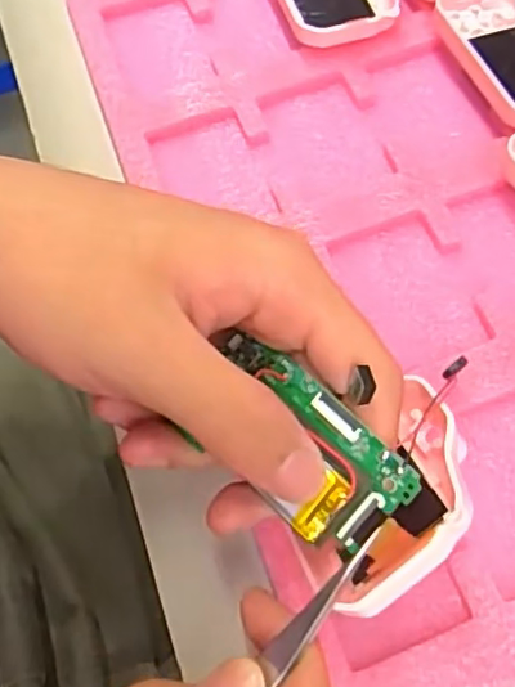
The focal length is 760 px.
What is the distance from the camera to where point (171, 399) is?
194mm

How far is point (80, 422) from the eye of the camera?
43.6cm

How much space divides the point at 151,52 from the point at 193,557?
0.791 feet

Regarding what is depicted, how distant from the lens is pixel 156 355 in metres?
0.19

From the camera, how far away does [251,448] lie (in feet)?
0.64

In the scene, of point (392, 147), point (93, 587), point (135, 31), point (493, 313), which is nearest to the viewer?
point (493, 313)

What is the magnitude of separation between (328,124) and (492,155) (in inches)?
3.00

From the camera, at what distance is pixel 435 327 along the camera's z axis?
29.3cm

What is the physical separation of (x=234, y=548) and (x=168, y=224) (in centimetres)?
12.7

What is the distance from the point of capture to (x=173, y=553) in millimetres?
276

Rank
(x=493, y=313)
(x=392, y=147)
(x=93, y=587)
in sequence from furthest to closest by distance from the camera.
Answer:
(x=93, y=587) → (x=392, y=147) → (x=493, y=313)

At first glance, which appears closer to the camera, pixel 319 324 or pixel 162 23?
pixel 319 324

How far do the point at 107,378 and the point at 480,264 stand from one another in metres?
0.17

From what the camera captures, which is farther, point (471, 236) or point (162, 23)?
point (162, 23)

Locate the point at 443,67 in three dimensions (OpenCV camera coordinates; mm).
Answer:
(88, -131, 348)

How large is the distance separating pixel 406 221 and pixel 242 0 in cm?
15.9

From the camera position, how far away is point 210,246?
204 millimetres

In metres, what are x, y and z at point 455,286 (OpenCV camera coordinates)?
(0.080, -0.023, 0.302)

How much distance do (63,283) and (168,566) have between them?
4.87 inches

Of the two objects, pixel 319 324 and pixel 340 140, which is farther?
pixel 340 140

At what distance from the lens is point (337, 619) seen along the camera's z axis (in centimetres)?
25.0

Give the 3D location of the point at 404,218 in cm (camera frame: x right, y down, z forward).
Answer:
(6.2, -5.3, 31.2)

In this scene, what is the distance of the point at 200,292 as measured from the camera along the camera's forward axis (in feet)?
0.67
